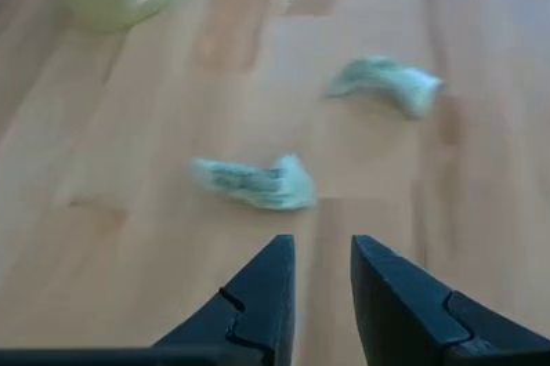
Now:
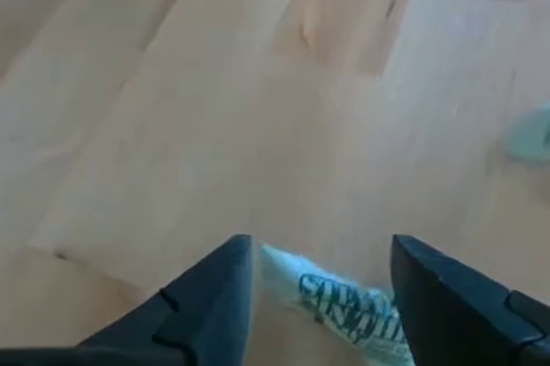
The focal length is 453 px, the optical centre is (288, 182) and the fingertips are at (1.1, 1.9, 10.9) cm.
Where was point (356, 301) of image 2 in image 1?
[242, 172]
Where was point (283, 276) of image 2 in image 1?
[203, 171]
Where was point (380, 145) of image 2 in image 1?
[257, 105]
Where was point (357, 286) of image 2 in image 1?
[244, 166]
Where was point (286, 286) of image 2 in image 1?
[204, 175]
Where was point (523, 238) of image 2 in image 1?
[338, 134]
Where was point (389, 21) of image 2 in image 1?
[256, 41]
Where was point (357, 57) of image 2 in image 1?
[239, 63]
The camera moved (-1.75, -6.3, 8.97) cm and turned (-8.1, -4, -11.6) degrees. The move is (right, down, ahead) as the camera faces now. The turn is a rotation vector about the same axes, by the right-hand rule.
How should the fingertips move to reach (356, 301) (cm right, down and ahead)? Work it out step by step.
Match in image 1: (242, 172)
Lens distortion: small
Without the rotation = (242, 172) rotated by (8.1, 4, 11.6) degrees = (283, 102)
Shift in y = 102 − 301 = -199 px
Pixels from centre = 102 − 182 = -80 px
Depth = (focal length × move down − pixels from centre × move ahead) / shift = (453 × (-6.3) − (-80) × 8.97) / (-199) = (-2853.9 − (-717.6)) / (-199) = -2136.3 / (-199) = 10.7 cm
Right of the camera = (x − centre x) × depth / focal length = (356 − 288) × 10.7 / 453 = 1.6 cm
Down from the camera = (y − centre y) × depth / focal length = (301 − 182) × 10.7 / 453 = 2.8 cm
Offset = (right, down, depth) − fingertips = (1.6, 2.8, 10.7) − (1.1, 1.9, 10.9) = (0.5, 0.9, -0.2) cm
Would closing now pinch that exact spot? yes
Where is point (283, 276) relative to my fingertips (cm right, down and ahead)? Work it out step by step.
Match in image 1: (203, 171)
Lens distortion: small
Without the rotation = (203, 171) rotated by (8.1, 4, 11.6) degrees = (245, 93)
Shift in y = 93 − 276 = -183 px
Pixels from centre = 93 − 182 = -89 px
Depth = (focal length × move down − pixels from centre × move ahead) / shift = (453 × (-6.3) − (-89) × 8.97) / (-183) = (-2853.9 − (-798.33)) / (-183) = -2055.57 / (-183) = 11.2 cm
Right of the camera = (x − centre x) × depth / focal length = (283 − 288) × 11.2 / 453 = -0.1 cm
Down from the camera = (y − centre y) × depth / focal length = (276 − 182) × 11.2 / 453 = 2.3 cm
Offset = (right, down, depth) − fingertips = (-0.1, 2.3, 11.2) − (1.1, 1.9, 10.9) = (-1.2, 0.4, 0.3) cm
Would closing now pinch that exact spot? yes
